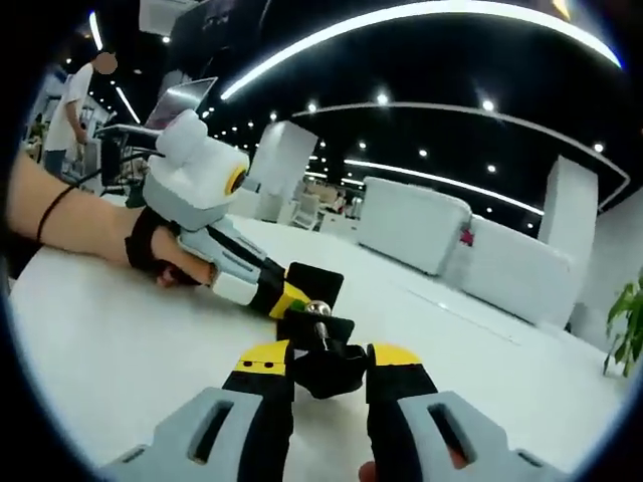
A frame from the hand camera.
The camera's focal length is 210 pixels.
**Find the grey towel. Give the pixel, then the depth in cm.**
This image doesn't seem to have a grey towel in it.

